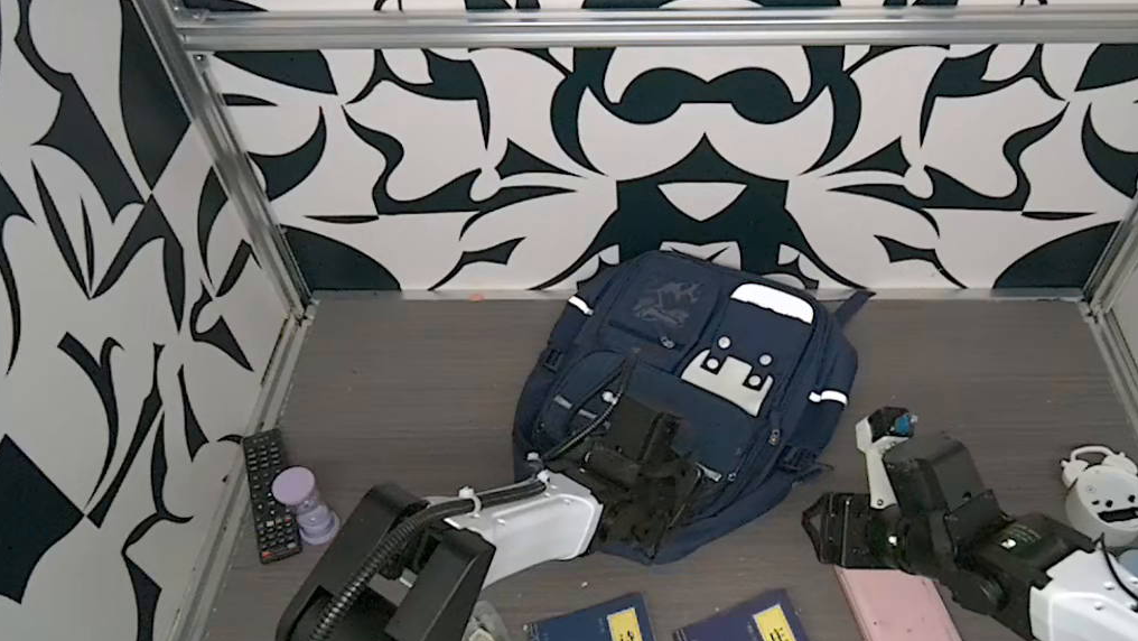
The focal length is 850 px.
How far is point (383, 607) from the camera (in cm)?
51.9
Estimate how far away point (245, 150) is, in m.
1.09
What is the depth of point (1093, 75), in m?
1.02
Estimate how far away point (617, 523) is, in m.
0.73
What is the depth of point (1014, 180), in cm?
114.9
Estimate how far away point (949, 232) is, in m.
1.21
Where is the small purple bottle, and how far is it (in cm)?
(297, 489), 92.2 cm
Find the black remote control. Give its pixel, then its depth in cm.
(264, 451), 104.0 cm
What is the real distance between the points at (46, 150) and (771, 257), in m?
0.86
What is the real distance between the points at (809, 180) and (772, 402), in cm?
32.0
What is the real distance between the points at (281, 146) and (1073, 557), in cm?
101.6
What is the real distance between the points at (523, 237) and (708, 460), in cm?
44.4
